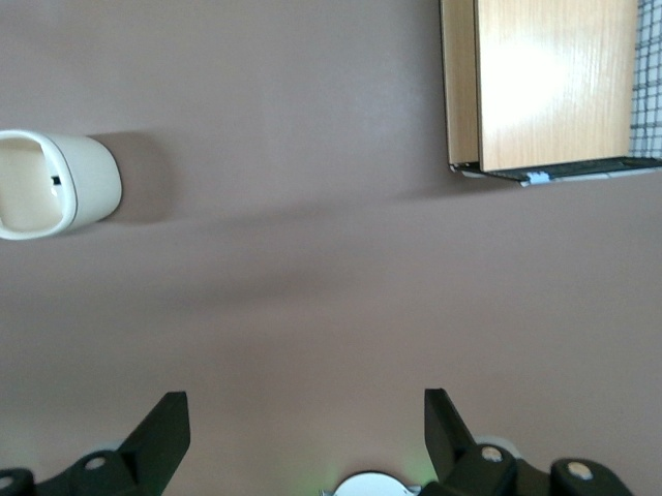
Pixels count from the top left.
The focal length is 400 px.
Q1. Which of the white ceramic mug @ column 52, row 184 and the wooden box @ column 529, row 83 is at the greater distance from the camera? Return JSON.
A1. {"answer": "white ceramic mug"}

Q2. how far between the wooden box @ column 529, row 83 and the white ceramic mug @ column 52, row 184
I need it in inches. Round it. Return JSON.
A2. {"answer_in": 25}

